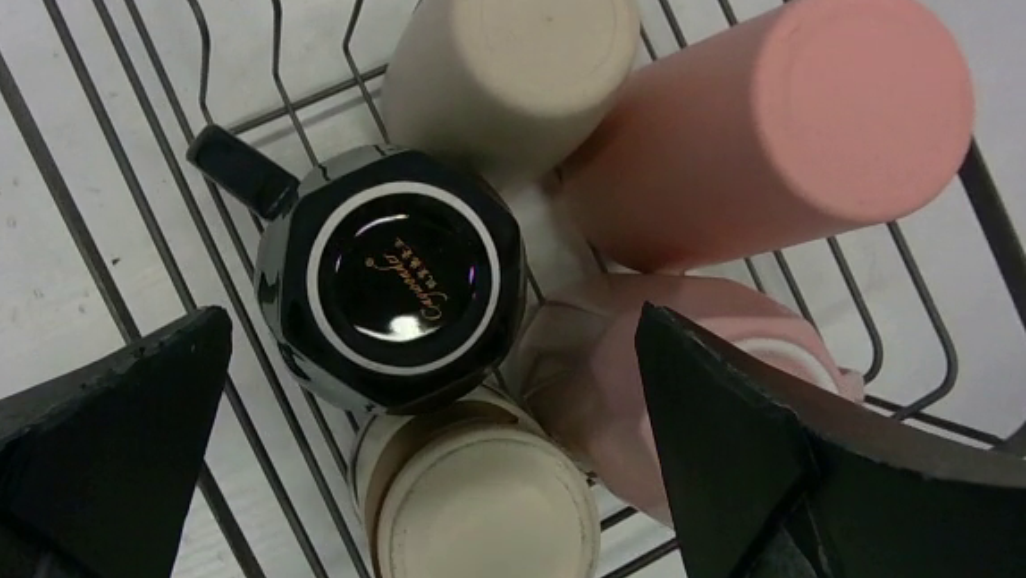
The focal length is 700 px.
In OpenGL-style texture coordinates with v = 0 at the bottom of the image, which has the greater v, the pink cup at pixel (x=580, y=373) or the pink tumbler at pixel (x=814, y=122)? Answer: the pink tumbler
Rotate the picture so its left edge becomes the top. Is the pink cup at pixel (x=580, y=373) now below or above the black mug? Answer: below
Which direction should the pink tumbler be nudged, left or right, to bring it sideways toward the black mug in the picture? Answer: left
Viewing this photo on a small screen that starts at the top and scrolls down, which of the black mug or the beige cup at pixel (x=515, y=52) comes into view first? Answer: the beige cup
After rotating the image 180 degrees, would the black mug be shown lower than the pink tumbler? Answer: no
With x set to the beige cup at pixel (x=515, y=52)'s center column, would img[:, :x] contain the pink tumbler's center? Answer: no
